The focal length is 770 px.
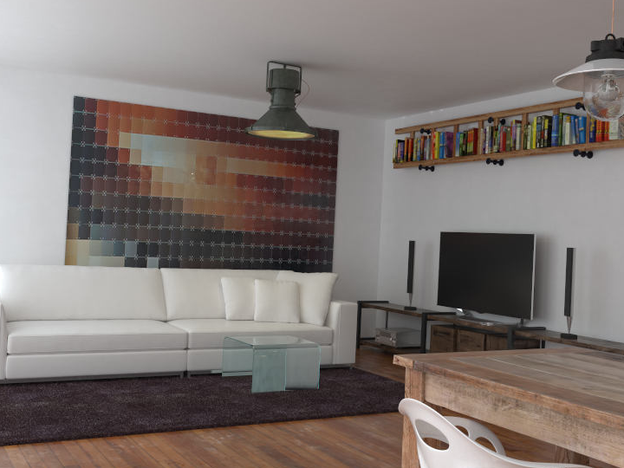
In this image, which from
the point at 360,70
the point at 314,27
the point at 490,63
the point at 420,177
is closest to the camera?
the point at 314,27

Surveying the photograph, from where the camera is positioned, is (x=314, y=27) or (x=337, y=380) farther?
(x=337, y=380)

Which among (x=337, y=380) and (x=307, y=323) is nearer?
(x=337, y=380)

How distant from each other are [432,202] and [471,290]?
122 cm

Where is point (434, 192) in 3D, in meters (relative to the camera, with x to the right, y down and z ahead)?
(1.24, -0.42, 7.72)

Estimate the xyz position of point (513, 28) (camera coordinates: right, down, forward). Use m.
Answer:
(1.24, -1.27, 4.70)

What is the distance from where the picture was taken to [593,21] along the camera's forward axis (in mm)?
4472

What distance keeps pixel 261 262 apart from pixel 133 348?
2.29 meters

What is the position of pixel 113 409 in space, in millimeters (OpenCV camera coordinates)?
(-1236, 1096, 4843)

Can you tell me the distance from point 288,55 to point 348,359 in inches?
105

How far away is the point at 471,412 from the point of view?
2.54 m

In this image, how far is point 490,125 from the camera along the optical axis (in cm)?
704

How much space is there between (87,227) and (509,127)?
3857mm

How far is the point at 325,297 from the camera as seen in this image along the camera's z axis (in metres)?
6.73

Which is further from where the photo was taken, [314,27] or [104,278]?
[104,278]

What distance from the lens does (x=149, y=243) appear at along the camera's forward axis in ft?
23.9

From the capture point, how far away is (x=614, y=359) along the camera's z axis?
3.00 meters

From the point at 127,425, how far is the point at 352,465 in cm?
137

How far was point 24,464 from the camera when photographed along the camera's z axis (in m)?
3.72

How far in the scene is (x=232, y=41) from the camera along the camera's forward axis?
5.40m

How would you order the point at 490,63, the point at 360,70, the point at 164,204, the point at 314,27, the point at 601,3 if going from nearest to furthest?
1. the point at 601,3
2. the point at 314,27
3. the point at 490,63
4. the point at 360,70
5. the point at 164,204

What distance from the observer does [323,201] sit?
322 inches

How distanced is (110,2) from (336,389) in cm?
314
